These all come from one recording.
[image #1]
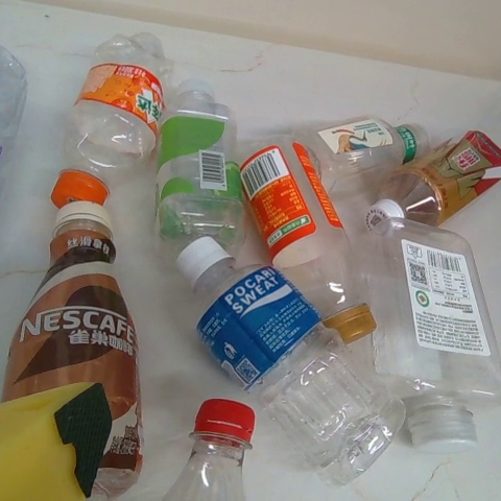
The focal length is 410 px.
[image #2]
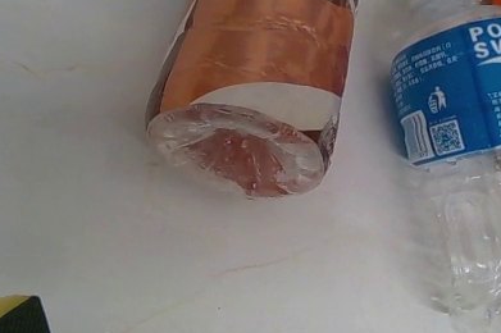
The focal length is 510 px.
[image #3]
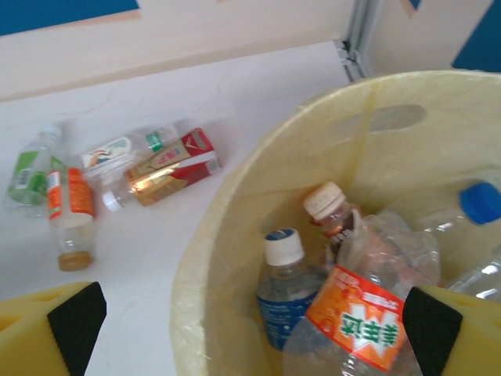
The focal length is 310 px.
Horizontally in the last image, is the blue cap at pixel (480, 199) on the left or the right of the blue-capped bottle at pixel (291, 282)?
right
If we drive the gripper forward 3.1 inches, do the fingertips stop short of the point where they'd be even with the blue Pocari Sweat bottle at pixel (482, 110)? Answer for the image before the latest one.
Yes.
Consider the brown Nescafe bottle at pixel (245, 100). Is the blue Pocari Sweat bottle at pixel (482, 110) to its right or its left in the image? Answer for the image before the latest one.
right
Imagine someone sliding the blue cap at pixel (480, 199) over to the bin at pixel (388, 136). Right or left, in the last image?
left
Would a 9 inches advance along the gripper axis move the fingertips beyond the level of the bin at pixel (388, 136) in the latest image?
Yes.
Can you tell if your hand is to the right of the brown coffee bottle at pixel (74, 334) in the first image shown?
Yes.
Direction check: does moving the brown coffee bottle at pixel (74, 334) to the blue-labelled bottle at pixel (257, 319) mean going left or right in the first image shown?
right
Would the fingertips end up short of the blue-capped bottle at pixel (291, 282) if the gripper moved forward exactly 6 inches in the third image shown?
No.
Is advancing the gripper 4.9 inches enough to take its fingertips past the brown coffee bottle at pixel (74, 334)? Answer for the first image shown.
Yes.
